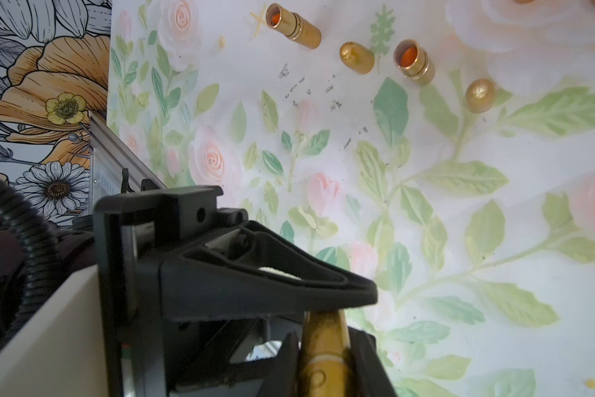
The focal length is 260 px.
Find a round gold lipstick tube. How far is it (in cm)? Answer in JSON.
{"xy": [294, 26], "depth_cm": 22.0}
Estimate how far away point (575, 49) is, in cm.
16.9
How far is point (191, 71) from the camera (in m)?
0.355
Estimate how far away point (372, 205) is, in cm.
25.7
